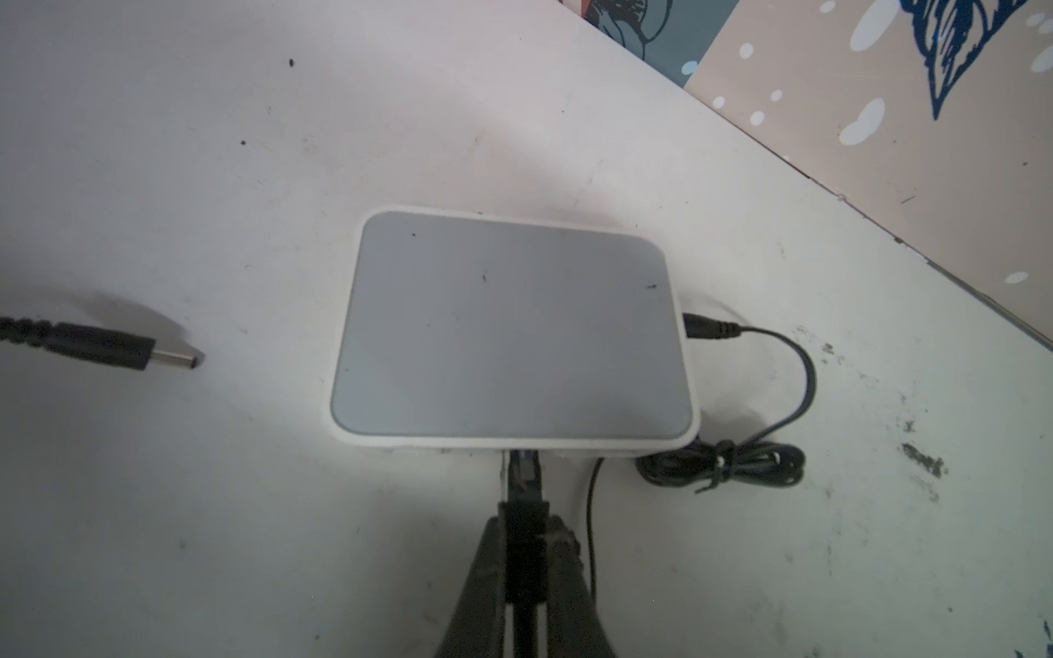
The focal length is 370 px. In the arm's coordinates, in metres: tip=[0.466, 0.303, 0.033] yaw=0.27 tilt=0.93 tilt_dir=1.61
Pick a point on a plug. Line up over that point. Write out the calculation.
Plug: at (525, 472)
Where the gripper would land: (520, 534)
Gap right in the image ≈ 0.002 m
Gap up in the image ≈ 0.014 m
Image right, in the arm's axes = (cos(yaw), sin(yaw)) = (cos(0.27), sin(0.27)) = (0.964, 0.267)
Image up, in the arm's axes = (-sin(yaw), cos(yaw)) = (-0.267, 0.964)
Move = gap right * image right + gap up * image up = 0.002 * (0.964, 0.267) + 0.014 * (-0.267, 0.964) = (-0.002, 0.014) m
Goal = tip + move = (0.466, 0.303) + (-0.002, 0.014) = (0.464, 0.317) m
Length of the move = sqrt((-0.002)^2 + 0.014^2) = 0.014 m
Lined up before moving (within 0.02 m)? 0.014 < 0.02, so yes
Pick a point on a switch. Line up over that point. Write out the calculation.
Switch: at (514, 324)
Where the gripper would land: (520, 534)
Gap right in the image ≈ -0.003 m
Gap up in the image ≈ 0.052 m
Image right, in the arm's axes = (cos(yaw), sin(yaw)) = (cos(0.27), sin(0.27)) = (0.964, 0.267)
Image up, in the arm's axes = (-sin(yaw), cos(yaw)) = (-0.267, 0.964)
Move = gap right * image right + gap up * image up = -0.003 * (0.964, 0.267) + 0.052 * (-0.267, 0.964) = (-0.017, 0.049) m
Goal = tip + move = (0.466, 0.303) + (-0.017, 0.049) = (0.449, 0.352) m
Length of the move = sqrt((-0.017)^2 + 0.049^2) = 0.052 m
Lined up before moving (within 0.02 m)? 0.052 >= 0.02, so no
